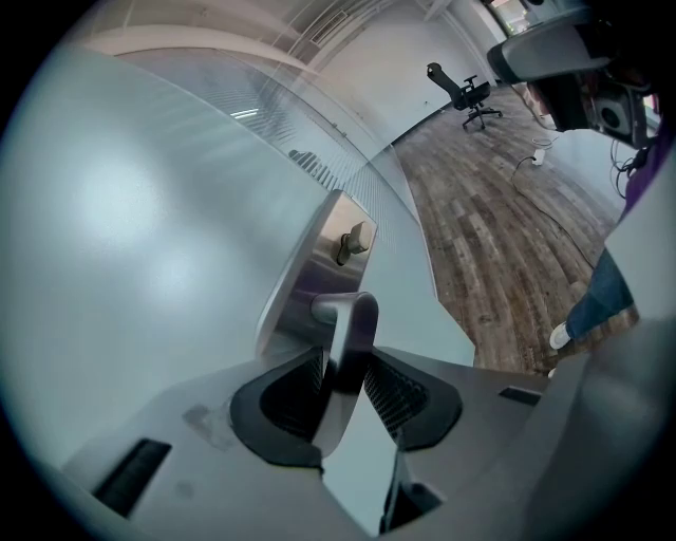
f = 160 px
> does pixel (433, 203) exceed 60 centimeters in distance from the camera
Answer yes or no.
yes
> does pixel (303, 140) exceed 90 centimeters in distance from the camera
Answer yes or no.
no
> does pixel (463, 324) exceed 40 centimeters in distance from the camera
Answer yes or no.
yes
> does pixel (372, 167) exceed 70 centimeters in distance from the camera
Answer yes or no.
yes
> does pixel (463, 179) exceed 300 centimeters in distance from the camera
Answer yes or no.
no
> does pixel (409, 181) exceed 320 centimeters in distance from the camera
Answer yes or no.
no
